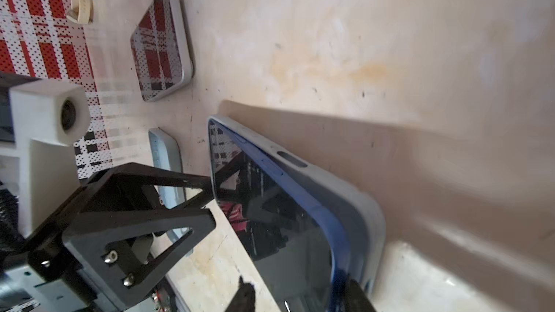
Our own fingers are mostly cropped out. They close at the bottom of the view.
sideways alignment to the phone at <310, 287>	right: 7 mm
